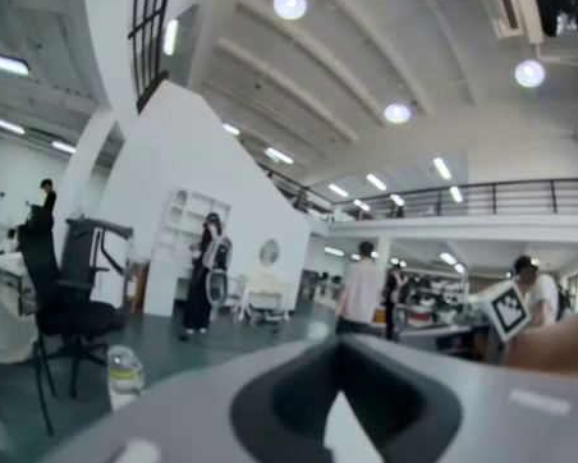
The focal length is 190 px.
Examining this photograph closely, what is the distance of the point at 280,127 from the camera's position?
7128 millimetres

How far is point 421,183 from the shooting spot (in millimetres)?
6556

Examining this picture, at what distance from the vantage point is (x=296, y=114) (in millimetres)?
6358

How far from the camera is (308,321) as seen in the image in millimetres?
3789

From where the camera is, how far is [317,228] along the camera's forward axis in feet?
21.026

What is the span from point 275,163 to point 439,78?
6961 mm

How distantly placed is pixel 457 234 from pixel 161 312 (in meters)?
5.290

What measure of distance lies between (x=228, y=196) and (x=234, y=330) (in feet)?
7.274

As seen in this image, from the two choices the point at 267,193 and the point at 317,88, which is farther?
the point at 317,88

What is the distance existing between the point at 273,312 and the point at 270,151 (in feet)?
21.946

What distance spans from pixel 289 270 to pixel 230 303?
4.550 ft

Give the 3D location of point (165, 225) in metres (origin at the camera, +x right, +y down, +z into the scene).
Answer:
(-1.905, -0.104, 2.875)

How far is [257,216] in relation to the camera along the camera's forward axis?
3.787 m

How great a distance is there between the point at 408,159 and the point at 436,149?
85.0 centimetres

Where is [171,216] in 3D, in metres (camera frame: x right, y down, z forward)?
(-1.837, -0.241, 2.948)

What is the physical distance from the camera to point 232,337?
2401 millimetres

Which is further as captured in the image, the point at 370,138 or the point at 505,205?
the point at 370,138

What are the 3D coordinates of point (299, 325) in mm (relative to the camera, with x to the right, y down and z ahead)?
(154, 1795, 3463)

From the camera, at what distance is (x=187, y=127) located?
3127 millimetres

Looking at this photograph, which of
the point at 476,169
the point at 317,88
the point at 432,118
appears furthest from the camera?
the point at 317,88

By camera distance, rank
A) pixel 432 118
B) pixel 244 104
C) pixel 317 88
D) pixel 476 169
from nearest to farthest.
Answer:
pixel 476 169 → pixel 432 118 → pixel 317 88 → pixel 244 104

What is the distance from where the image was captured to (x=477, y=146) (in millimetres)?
2983

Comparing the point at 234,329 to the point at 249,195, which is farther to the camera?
the point at 249,195
